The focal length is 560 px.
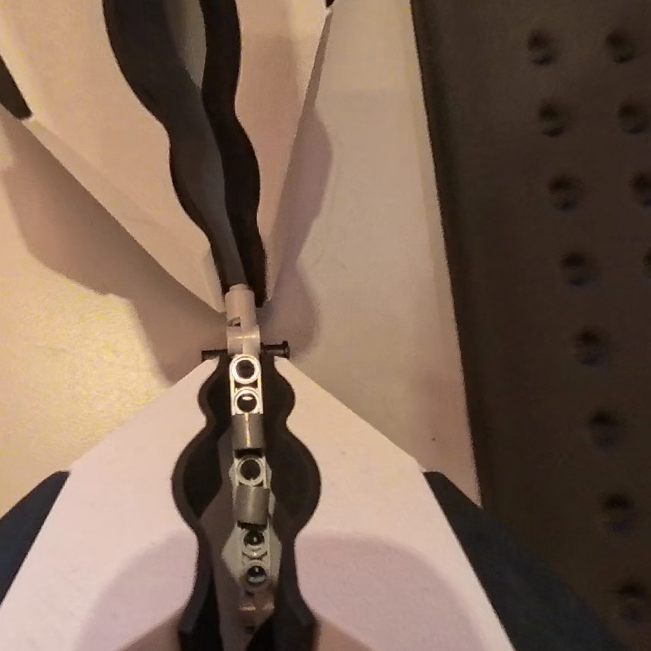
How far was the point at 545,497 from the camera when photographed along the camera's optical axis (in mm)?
148

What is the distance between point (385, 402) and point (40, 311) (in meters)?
0.10

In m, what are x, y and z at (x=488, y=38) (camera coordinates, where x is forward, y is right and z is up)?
(0.182, 0.043, 0.077)

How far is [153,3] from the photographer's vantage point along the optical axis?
0.18 m

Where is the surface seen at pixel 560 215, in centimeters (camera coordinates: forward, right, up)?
(16.9, 6.1, 2.6)

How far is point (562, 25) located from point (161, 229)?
0.439 ft

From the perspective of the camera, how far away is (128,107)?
0.358 feet

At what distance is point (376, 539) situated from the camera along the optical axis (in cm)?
7.9

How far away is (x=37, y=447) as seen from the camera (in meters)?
0.14

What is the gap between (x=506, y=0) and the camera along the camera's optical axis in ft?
0.61

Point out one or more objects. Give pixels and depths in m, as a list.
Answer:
- light grey connector (243, 328): 0.138 m
- grey beam assembly (252, 481): 0.122 m

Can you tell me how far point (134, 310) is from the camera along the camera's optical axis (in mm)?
155

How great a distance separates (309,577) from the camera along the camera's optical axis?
71mm
